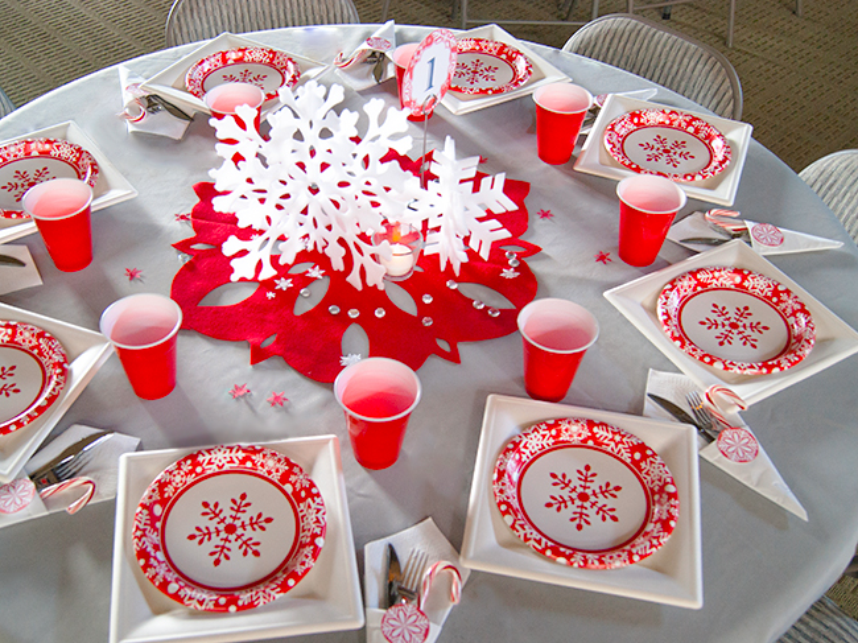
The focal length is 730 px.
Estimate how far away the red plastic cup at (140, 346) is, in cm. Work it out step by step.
Edges: (144, 293), (144, 399)
Real size ≈ 14.5 cm
Apparent size = 399 - 293 = 106 px
Distance = focal length · real size / apparent size = 730 · 14.5 / 106 = 99.9 cm
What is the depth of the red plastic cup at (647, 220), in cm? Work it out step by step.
Edges: (648, 175), (648, 266)
Real size ≈ 14.5 cm
Apparent size = 266 - 175 = 91 px
Distance = focal length · real size / apparent size = 730 · 14.5 / 91 = 116.3 cm
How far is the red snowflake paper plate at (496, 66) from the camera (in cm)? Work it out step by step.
Edges: (455, 68), (532, 68)
Real size ≈ 16.8 cm
Apparent size = 532 - 455 = 77 px
Distance = focal length · real size / apparent size = 730 · 16.8 / 77 = 159.3 cm
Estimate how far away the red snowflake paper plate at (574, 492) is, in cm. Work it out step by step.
Edges: (492, 490), (678, 490)
Real size ≈ 22.5 cm
Apparent size = 678 - 492 = 186 px
Distance = focal length · real size / apparent size = 730 · 22.5 / 186 = 88.3 cm
